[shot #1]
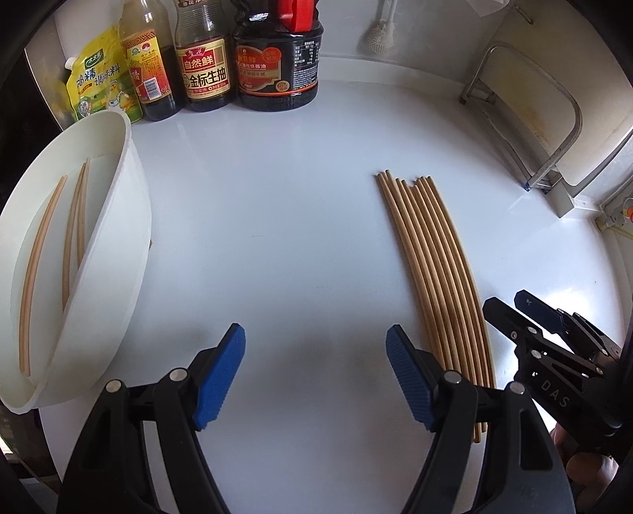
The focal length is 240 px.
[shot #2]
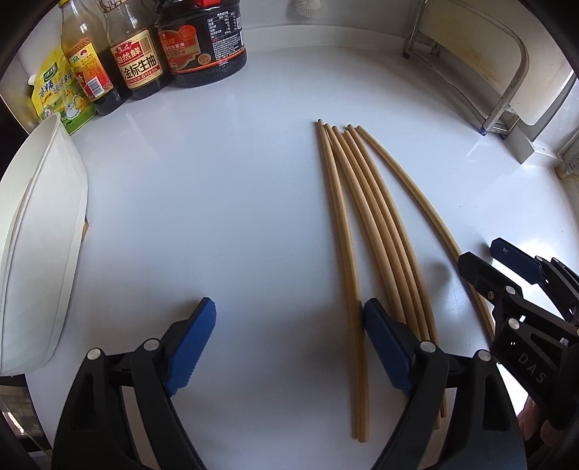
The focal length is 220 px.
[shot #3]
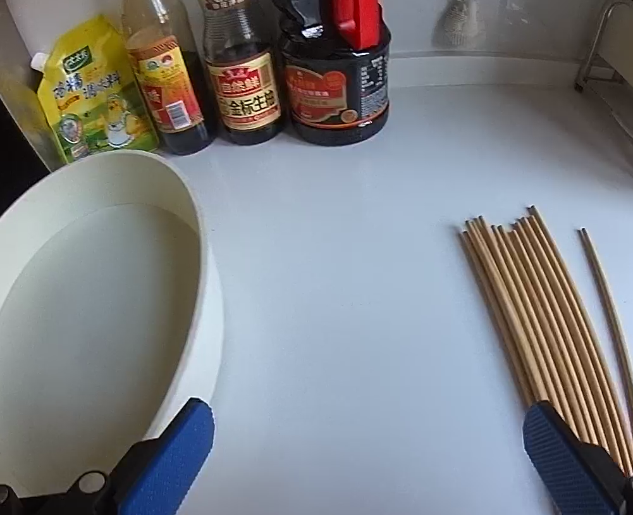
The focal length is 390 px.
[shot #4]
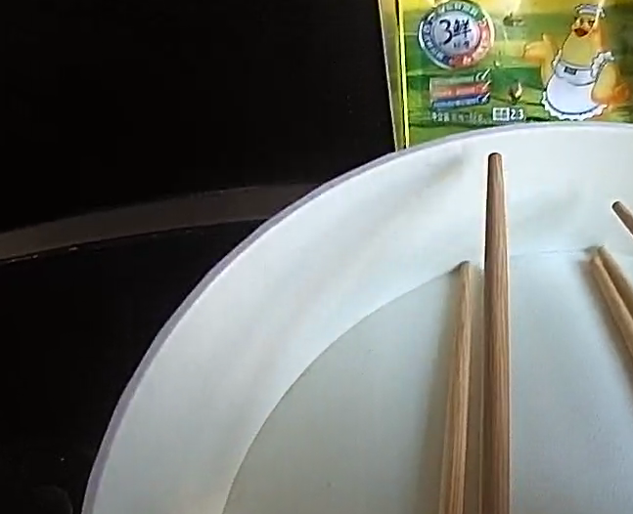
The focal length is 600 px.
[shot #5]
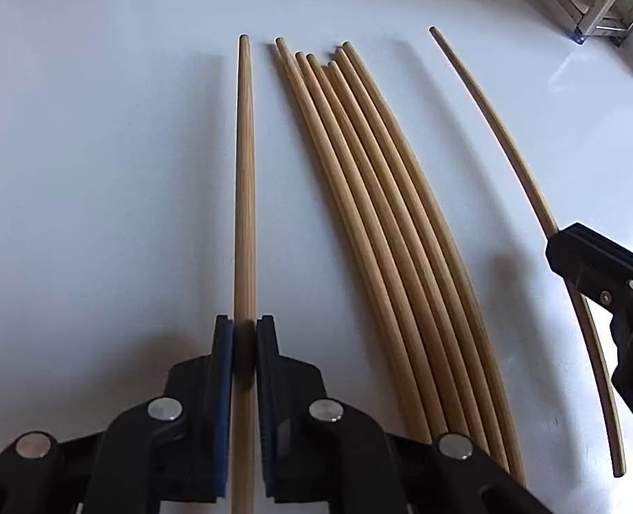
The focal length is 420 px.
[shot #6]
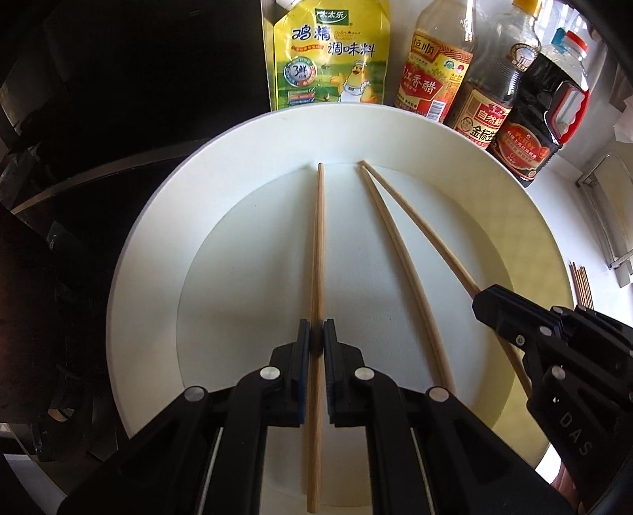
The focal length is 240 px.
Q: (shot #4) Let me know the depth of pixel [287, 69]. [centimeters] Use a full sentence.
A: Seen from the camera, pixel [287, 69] lies at a depth of 25.8 centimeters.
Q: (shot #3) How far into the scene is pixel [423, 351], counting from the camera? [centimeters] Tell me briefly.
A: The distance from the camera to pixel [423, 351] is 24.8 centimeters.
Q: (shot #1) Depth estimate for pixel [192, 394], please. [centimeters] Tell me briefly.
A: The depth of pixel [192, 394] is 6.7 centimeters.
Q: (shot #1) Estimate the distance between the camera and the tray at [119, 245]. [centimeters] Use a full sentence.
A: Measured from the camera, the tray at [119, 245] is 10.6 centimeters away.
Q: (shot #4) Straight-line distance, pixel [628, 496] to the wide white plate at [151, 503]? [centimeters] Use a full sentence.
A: Between pixel [628, 496] and the wide white plate at [151, 503], the distance is 14.3 centimeters.
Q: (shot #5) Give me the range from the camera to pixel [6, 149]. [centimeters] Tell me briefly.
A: Pixel [6, 149] is at a depth of 14.4 centimeters.
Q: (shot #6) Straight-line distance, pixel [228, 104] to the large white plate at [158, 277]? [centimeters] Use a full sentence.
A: Pixel [228, 104] and the large white plate at [158, 277] sit about 18.0 centimeters from each other.
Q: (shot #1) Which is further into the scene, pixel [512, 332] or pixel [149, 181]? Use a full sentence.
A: Comparing how far pixel [512, 332] and pixel [149, 181] are from the camera, the farther is pixel [149, 181].
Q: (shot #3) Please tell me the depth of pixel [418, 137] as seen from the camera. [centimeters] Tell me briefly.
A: Pixel [418, 137] is at a depth of 36.7 centimeters.
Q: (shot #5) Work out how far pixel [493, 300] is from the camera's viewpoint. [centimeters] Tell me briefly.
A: From the lens, pixel [493, 300] is about 16.5 centimeters away.
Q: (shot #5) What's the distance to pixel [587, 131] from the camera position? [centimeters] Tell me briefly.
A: Pixel [587, 131] sits 21.4 centimeters from the camera.
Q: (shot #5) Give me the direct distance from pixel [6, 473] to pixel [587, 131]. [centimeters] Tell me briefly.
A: The Euclidean distance from pixel [6, 473] to pixel [587, 131] measures 29.7 centimeters.
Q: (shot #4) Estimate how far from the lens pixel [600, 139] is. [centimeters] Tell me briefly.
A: In camera coordinates, pixel [600, 139] has a depth of 18.8 centimeters.
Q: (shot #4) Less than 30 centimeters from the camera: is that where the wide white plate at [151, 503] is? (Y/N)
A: Y
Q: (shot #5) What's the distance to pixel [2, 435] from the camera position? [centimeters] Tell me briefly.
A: Pixel [2, 435] sits 11.1 centimeters from the camera.
